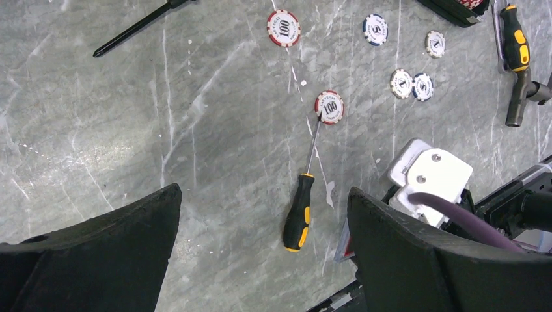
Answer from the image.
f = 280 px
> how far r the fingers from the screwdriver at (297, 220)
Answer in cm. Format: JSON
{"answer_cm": 15.9}
